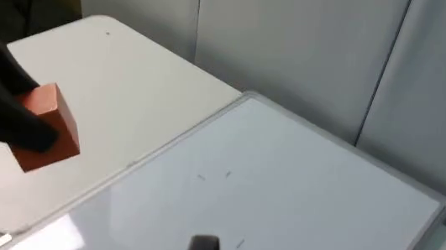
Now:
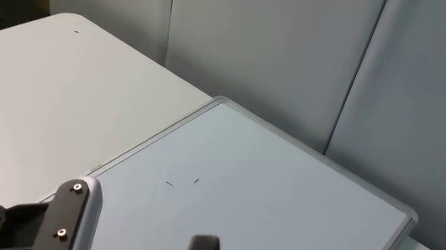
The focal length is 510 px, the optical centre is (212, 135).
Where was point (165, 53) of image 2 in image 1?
[194, 51]
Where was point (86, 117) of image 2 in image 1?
[120, 116]
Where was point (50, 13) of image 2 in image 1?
[82, 15]
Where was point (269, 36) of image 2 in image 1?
[295, 30]
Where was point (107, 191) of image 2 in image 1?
[140, 186]
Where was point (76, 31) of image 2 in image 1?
[107, 33]
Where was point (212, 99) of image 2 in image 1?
[241, 94]
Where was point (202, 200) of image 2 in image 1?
[233, 193]
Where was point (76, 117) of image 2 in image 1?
[111, 116]
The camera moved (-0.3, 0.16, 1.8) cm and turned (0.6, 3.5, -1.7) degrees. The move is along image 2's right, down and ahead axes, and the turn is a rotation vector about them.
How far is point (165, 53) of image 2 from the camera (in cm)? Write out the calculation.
In image 1: (194, 51)
Lens distortion: small
Corrected for the turn = (194, 51) rotated by (-0.6, -3.5, 1.7) degrees = (165, 55)
Parallax in y = 55 - 53 = 2 px, too small to triangulate
Depth by eye: about 105.1 cm
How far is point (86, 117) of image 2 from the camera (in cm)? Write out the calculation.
In image 1: (120, 116)
Lens distortion: small
Corrected for the turn = (120, 116) rotated by (-0.6, -3.5, 1.7) degrees = (88, 118)
Parallax in x = 88 - 86 = 2 px, too small to triangulate
Depth by eye: about 83.9 cm
